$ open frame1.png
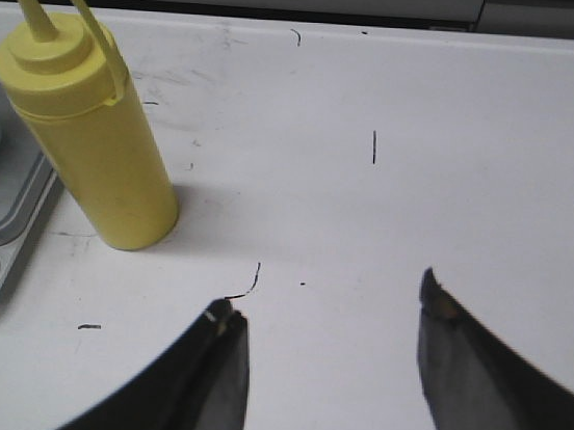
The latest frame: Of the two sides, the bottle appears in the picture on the left.
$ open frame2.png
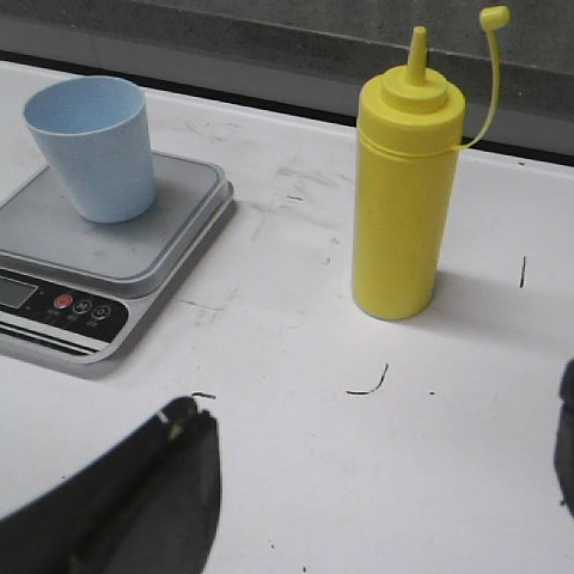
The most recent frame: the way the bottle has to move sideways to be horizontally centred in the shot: left.
